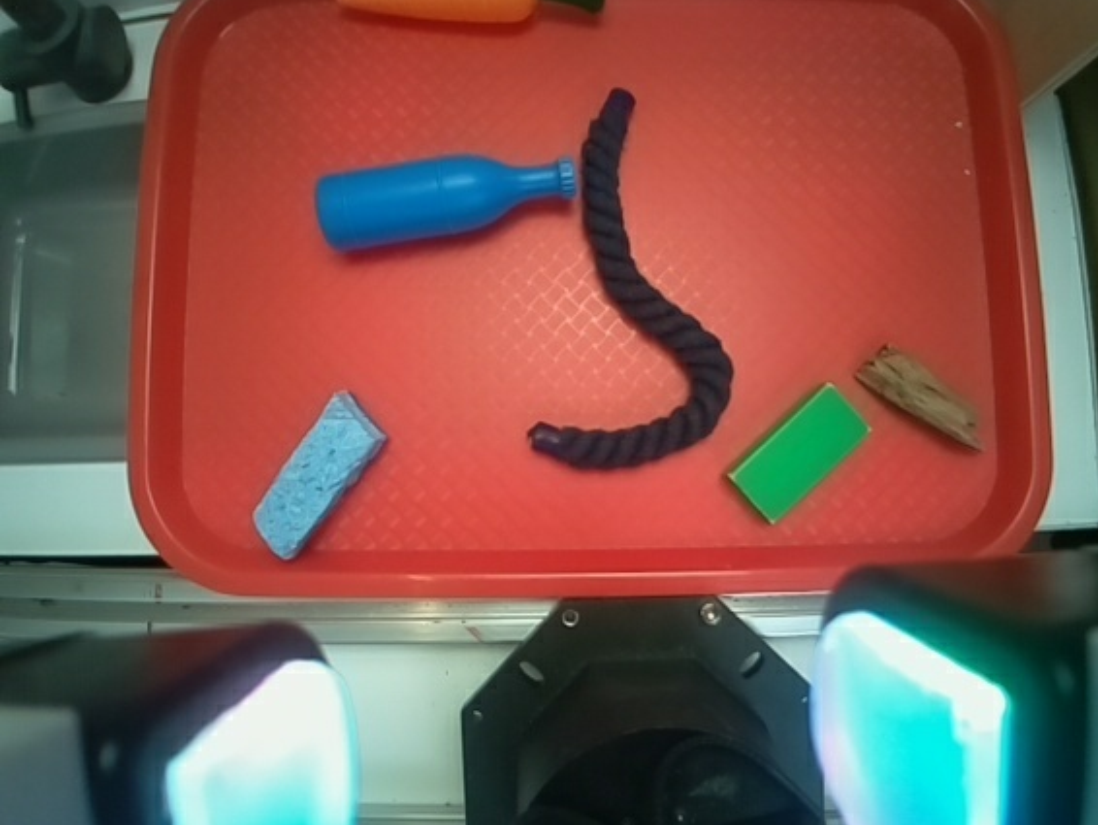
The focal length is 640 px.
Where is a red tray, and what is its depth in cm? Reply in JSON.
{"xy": [813, 76], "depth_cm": 30.3}
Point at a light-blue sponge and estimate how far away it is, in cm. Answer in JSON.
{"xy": [321, 470], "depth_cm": 27.2}
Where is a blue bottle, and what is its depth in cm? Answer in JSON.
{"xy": [431, 200], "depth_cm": 26.9}
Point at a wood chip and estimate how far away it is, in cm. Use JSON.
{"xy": [920, 395], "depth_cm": 28.2}
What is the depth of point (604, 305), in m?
0.292
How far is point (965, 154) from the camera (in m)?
0.302
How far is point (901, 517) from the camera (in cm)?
29.0
